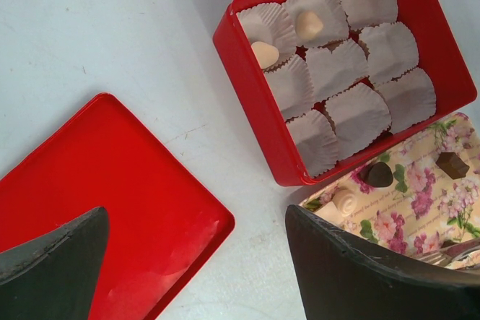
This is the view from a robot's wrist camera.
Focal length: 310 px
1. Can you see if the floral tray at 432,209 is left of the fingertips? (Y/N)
N
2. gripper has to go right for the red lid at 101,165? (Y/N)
N
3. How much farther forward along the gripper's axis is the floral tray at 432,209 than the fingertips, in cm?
13.6
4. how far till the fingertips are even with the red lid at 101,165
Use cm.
12.9
